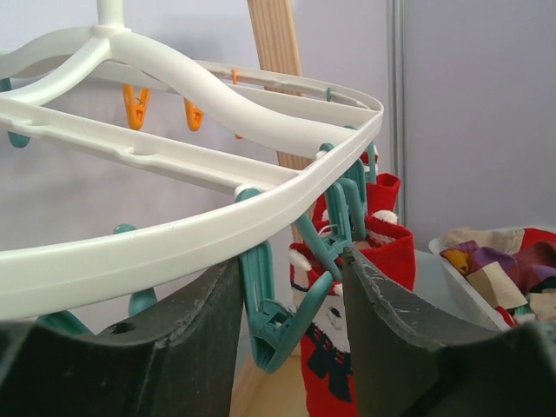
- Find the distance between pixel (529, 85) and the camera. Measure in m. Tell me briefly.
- Measured from the camera, pixel (529, 85) is 0.683 m away.
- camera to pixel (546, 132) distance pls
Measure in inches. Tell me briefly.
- Pixel (546, 132) is at a depth of 27.0 in.
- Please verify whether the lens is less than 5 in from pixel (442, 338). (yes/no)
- yes
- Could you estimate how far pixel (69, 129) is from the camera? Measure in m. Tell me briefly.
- The distance from the camera to pixel (69, 129) is 0.174 m.
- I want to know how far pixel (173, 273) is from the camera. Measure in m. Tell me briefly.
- From the viewpoint of this photo, pixel (173, 273) is 0.097 m away.
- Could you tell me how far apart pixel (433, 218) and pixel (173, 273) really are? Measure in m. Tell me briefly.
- Pixel (433, 218) and pixel (173, 273) sit about 0.925 m from each other.
